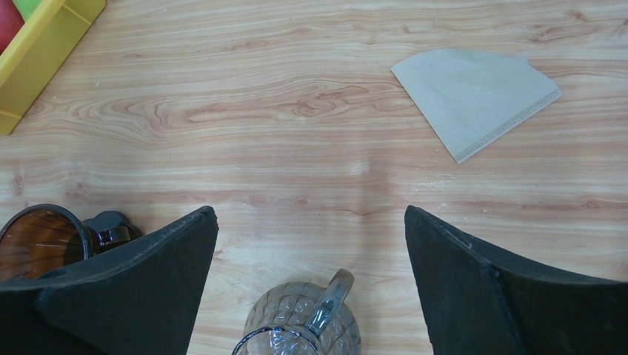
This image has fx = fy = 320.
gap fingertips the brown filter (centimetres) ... 32.4
